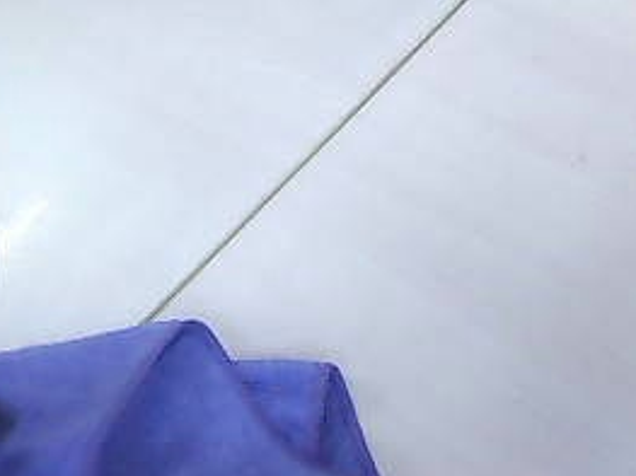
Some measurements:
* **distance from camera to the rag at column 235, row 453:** 406 millimeters
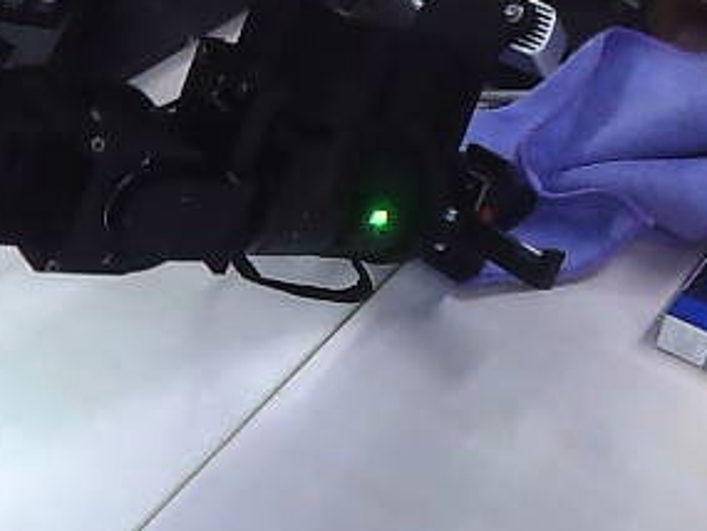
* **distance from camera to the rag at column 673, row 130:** 579 millimeters
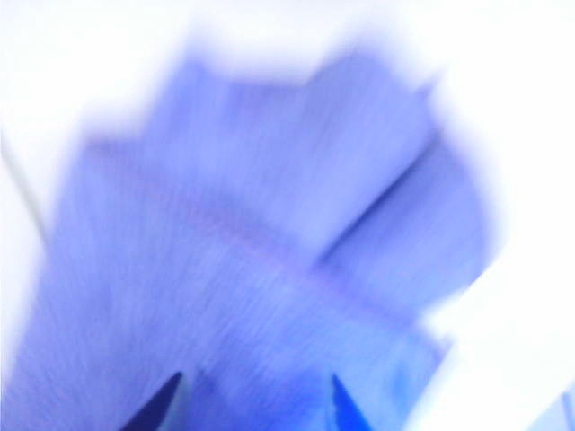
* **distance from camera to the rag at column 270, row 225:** 170 millimeters
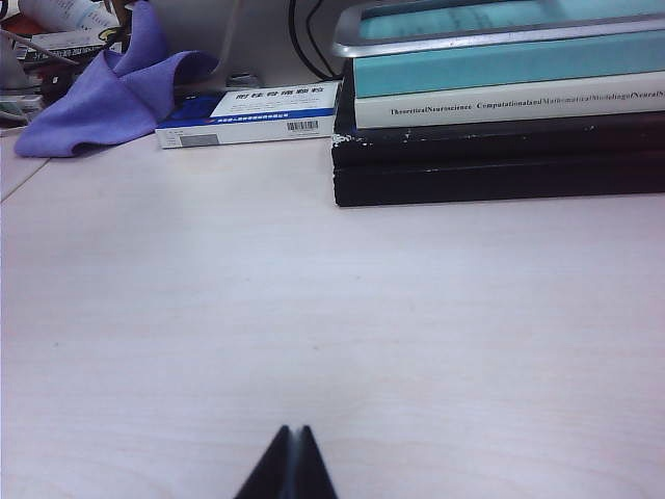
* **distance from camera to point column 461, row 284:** 290 millimeters
